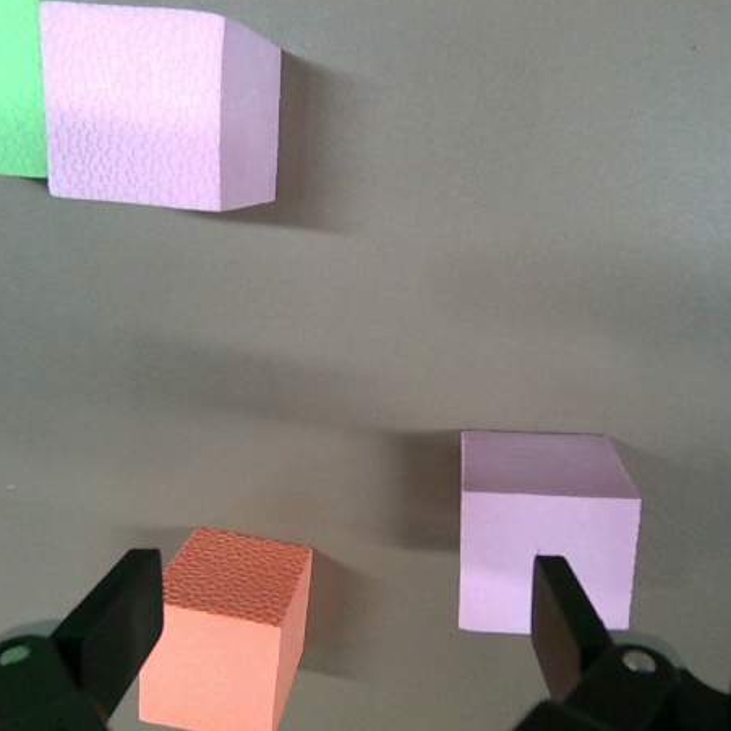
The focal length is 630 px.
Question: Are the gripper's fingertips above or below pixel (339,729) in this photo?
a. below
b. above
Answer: b.

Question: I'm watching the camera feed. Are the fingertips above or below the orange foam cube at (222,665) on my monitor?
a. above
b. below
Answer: a.

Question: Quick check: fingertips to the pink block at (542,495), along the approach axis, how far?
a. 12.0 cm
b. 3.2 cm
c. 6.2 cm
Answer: c.

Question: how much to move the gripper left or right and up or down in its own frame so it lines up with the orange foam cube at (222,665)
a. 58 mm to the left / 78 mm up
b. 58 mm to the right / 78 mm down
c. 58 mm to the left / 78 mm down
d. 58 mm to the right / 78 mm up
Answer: c.

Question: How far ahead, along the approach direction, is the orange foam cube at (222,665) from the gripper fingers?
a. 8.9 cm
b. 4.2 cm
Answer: a.

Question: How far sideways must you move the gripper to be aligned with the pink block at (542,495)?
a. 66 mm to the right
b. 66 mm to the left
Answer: a.

